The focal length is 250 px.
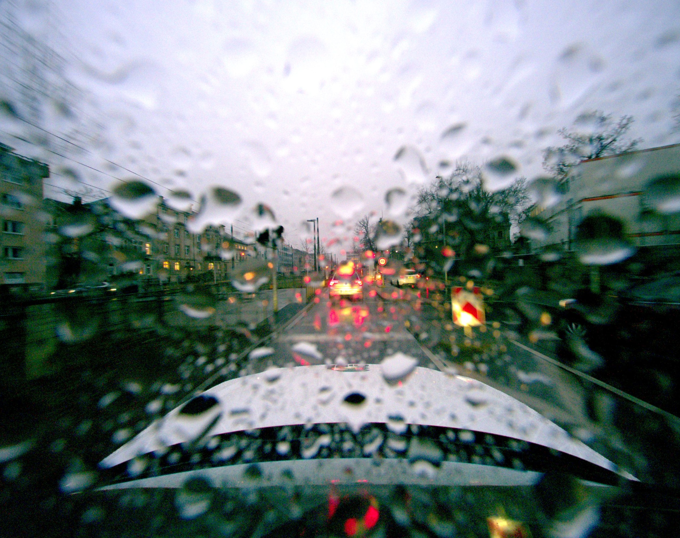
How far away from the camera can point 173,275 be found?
55236mm

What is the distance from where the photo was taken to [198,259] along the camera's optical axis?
213ft

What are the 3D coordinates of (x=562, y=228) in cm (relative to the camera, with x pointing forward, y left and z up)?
(2342, -2001, 355)

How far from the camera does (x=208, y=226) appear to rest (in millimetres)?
68787

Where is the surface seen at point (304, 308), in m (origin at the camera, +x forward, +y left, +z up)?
(9.80, 1.54, -1.57)

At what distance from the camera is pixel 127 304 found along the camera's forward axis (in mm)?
6642

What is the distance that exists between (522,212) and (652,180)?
2162 centimetres

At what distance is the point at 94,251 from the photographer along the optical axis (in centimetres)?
3813

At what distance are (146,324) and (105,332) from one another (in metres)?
1.06

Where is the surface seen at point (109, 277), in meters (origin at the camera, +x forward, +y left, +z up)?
(38.14, 35.33, -1.50)

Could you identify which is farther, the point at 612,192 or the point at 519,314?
the point at 612,192

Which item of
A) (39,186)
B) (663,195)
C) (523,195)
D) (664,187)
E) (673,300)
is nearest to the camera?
(673,300)

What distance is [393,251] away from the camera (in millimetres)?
18986

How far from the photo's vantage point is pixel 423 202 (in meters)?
5.42

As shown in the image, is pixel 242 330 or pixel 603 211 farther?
pixel 603 211

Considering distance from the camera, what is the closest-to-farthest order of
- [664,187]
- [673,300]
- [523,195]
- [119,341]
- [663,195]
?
[673,300] → [523,195] → [119,341] → [663,195] → [664,187]

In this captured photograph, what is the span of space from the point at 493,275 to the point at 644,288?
6.47ft

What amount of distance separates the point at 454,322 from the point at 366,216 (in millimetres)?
14855

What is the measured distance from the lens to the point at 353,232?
1917 cm

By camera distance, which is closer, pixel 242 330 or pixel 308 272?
pixel 242 330

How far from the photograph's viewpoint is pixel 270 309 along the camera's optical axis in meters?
9.59

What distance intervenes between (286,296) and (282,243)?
5.99 meters

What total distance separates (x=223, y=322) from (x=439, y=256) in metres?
5.63
